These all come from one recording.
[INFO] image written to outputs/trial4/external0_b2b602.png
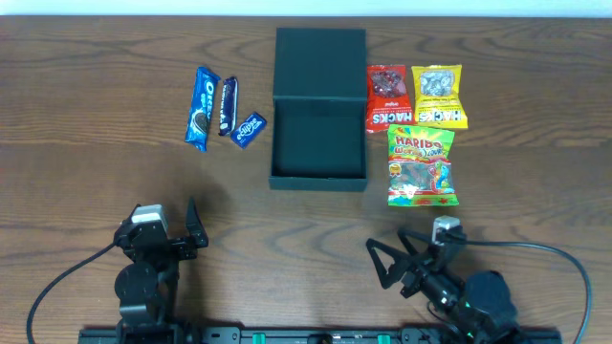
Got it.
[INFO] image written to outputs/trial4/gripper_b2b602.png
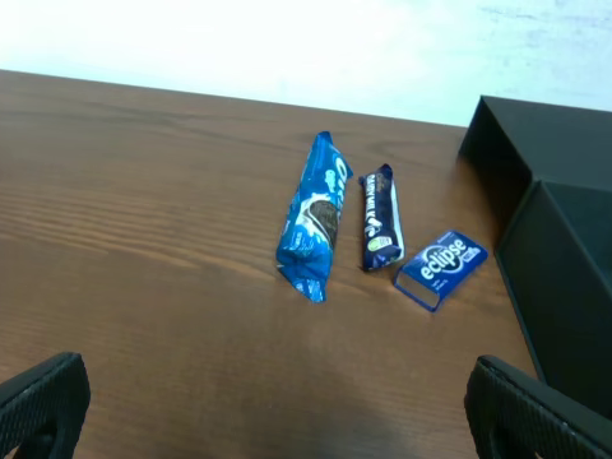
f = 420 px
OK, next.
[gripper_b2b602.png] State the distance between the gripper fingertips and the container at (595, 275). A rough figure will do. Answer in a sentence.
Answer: The fingertips are 237 millimetres from the container at (595, 275).
